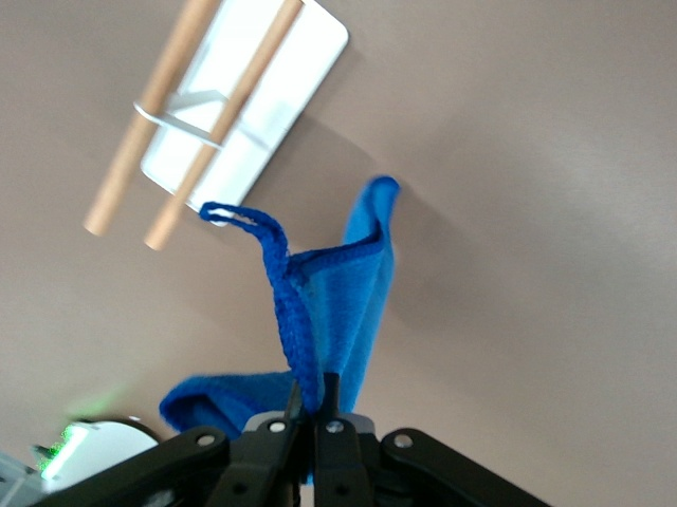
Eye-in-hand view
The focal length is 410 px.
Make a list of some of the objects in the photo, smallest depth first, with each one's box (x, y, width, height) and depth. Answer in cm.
wooden rod: [84, 0, 138, 236], 25.7 cm
wooden rod: [145, 0, 158, 250], 36.4 cm

